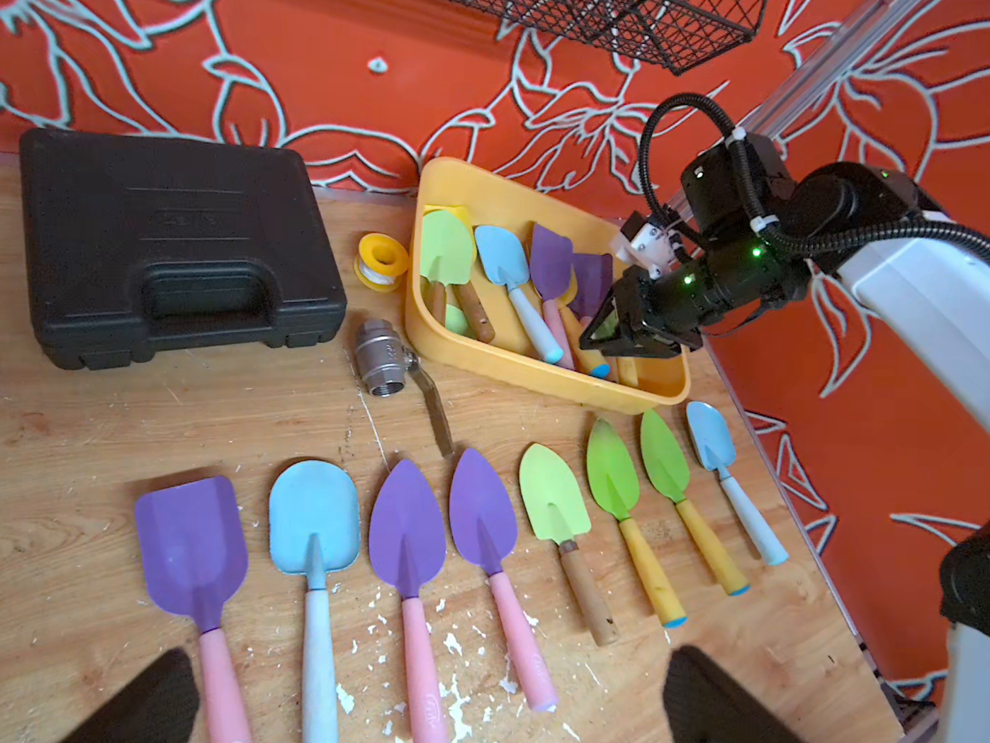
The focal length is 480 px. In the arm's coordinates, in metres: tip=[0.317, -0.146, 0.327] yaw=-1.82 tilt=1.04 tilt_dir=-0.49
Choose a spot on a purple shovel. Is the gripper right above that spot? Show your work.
Purple shovel: pixel (407, 541)
Where the gripper would land: (264, 691)
Gap right in the image ≈ 0.103 m
Gap up in the image ≈ 0.109 m
Image right, in the arm's axes = (cos(yaw), sin(yaw)) = (cos(-1.82), sin(-1.82)) = (-0.247, -0.969)
Image up, in the arm's axes = (-sin(yaw), cos(yaw)) = (0.969, -0.247)
Move = gap right × image right + gap up × image up = 0.103 × (-0.247, -0.969) + 0.109 × (0.969, -0.247) = (0.080, -0.127) m
New position = tip + move = (0.317, -0.146) + (0.080, -0.127) = (0.397, -0.273) m
Distance to move = √(0.080² + (-0.127)²) = 0.150 m
Lined up (within 0.02 m)? 0.150 ≥ 0.02, so no
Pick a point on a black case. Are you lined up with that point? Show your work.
Black case: pixel (180, 251)
Where the gripper would land: (264, 691)
Gap right in the image ≈ -0.122 m
Gap up in the image ≈ 0.291 m
Image right, in the arm's axes = (cos(yaw), sin(yaw)) = (cos(-1.82), sin(-1.82)) = (-0.247, -0.969)
Image up, in the arm's axes = (-sin(yaw), cos(yaw)) = (0.969, -0.247)
Move = gap right × image right + gap up × image up = -0.122 × (-0.247, -0.969) + 0.291 × (0.969, -0.247) = (0.312, 0.046) m
New position = tip + move = (0.317, -0.146) + (0.312, 0.046) = (0.629, -0.100) m
Distance to move = √(0.312² + 0.046²) = 0.315 m
Lined up (within 0.02 m)? 0.315 ≥ 0.02, so no
